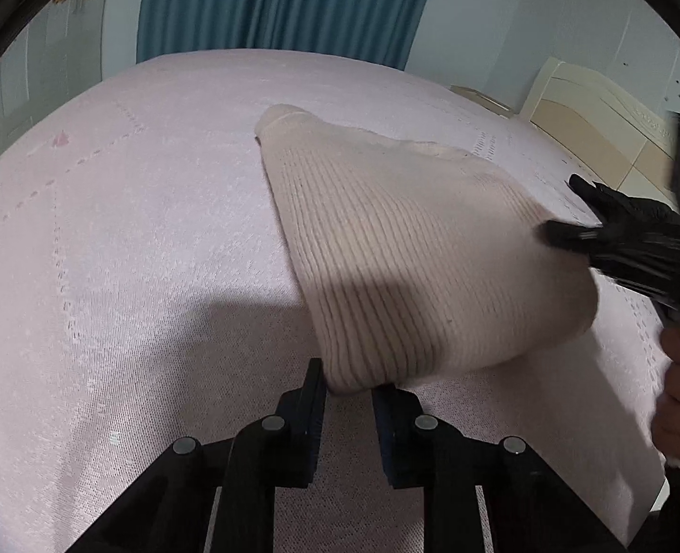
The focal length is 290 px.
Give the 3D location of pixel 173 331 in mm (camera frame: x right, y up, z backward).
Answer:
(-92, -29, -141)

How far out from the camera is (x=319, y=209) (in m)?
0.177

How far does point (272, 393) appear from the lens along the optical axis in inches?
5.21

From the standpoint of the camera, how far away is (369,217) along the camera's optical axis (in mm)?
169

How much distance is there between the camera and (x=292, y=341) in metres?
0.154

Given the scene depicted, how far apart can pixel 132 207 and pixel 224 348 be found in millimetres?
165

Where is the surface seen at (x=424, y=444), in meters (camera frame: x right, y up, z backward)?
(0.024, -0.047, -0.070)

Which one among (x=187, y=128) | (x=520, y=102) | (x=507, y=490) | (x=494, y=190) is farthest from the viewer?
(x=520, y=102)

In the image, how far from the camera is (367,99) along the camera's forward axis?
0.560m

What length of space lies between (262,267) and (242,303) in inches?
1.22

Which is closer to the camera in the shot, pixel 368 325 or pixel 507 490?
pixel 507 490

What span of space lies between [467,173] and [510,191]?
0.144 feet

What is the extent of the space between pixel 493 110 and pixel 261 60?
107.4cm

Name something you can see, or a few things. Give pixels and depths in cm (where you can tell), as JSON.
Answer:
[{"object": "cream headboard", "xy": [598, 110]}, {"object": "pink bed cover", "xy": [124, 248], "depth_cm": 17.2}, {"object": "small beige ribbed knit garment", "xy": [399, 258], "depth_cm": 15.3}]

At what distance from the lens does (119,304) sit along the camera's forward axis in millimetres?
142

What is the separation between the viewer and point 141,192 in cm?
21.5

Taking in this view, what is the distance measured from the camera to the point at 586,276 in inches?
6.37

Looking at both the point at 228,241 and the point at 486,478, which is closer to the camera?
the point at 486,478
